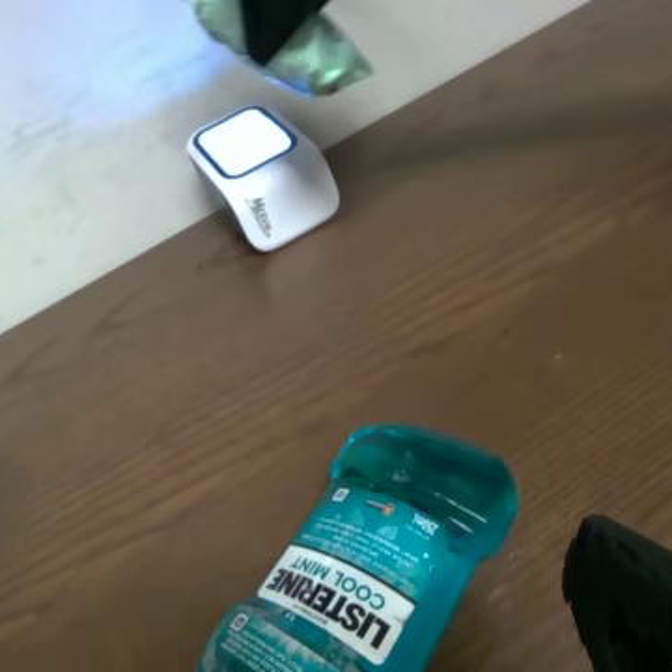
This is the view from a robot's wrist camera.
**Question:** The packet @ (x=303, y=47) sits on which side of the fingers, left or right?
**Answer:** right

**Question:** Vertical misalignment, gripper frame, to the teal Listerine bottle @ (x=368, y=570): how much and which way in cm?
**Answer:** down by 9.9

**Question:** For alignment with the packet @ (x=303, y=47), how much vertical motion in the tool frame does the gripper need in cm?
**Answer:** up by 6.9

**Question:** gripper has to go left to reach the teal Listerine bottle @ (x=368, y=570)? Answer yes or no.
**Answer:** no

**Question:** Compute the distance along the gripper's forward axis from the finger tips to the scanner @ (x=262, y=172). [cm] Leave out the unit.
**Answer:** 42.6

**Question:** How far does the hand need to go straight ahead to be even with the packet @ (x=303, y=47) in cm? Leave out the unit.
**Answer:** 32.3

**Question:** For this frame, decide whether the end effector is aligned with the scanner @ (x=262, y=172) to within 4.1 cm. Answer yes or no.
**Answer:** yes

